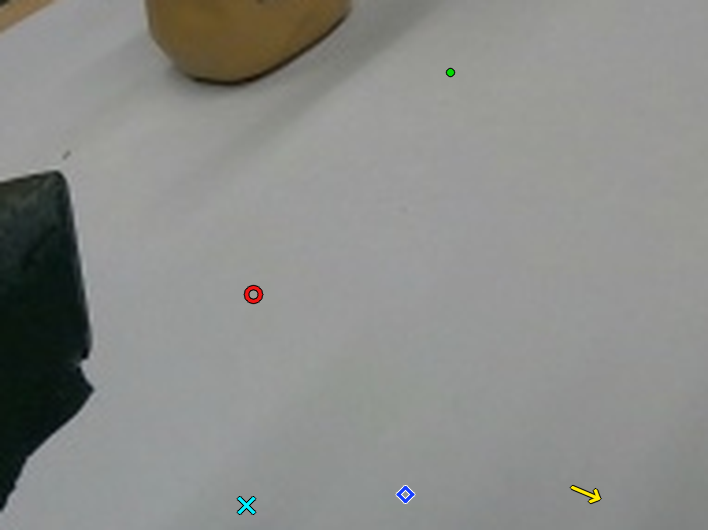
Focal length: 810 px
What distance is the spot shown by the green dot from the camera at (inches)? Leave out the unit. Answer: 11.4
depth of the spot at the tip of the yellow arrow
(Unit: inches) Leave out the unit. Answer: 6.2
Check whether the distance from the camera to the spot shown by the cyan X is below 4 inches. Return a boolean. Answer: False
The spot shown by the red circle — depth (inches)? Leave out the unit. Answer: 9.0
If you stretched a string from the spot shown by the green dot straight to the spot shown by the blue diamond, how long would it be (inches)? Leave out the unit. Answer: 6.7
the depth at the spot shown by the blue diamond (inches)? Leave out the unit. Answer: 6.7
